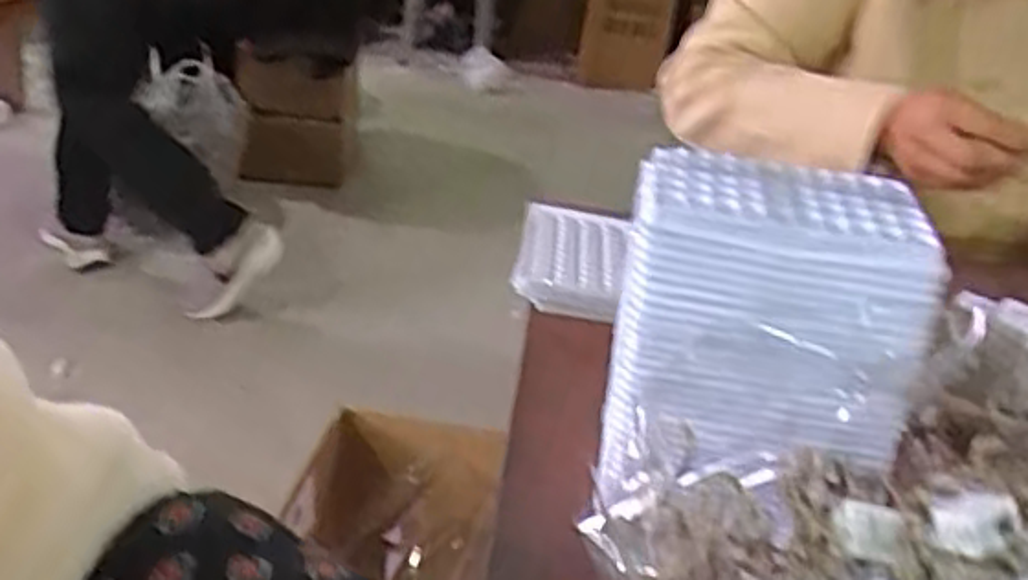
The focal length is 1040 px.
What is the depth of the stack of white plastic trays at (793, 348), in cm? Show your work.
Endpoints: (746, 159), (746, 476)
True size ≈ 14.7 cm
Size in pixels = 476 - 159 = 317 px
Depth = focal length * true size / size in pixels = 1040 * 14.7 / 317 = 48.2 cm
